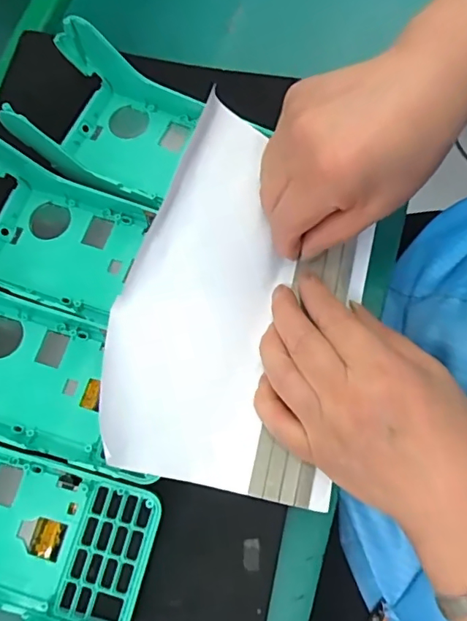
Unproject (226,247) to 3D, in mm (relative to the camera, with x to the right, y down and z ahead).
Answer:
(-4, -36, 291)

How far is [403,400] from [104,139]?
254 millimetres

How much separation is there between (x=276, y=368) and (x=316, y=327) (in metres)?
0.030

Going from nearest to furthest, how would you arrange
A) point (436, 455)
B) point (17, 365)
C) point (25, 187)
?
point (436, 455)
point (17, 365)
point (25, 187)

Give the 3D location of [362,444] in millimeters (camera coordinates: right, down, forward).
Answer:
(62, 64, 245)

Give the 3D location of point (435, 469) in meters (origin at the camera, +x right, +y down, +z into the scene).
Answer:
(0.095, 0.075, 0.239)

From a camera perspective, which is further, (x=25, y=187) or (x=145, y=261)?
(x=25, y=187)

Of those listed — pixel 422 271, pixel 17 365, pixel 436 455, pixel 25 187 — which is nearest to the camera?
pixel 436 455

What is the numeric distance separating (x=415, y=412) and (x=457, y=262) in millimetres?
174

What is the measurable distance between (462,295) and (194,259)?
0.562 ft

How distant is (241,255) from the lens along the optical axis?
0.297 metres

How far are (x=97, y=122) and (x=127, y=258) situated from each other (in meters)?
0.105

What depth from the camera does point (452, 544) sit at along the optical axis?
235 millimetres

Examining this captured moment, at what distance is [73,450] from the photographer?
285 mm

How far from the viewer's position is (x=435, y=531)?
23.9cm

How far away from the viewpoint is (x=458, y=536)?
0.768 ft

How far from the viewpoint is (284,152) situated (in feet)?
0.857

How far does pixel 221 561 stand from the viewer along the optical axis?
263 mm

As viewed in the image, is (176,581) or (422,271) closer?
(176,581)

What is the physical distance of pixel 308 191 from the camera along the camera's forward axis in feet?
0.827

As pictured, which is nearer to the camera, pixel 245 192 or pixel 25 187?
pixel 245 192

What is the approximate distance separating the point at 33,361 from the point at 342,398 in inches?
7.03

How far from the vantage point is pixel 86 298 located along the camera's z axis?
0.312 metres
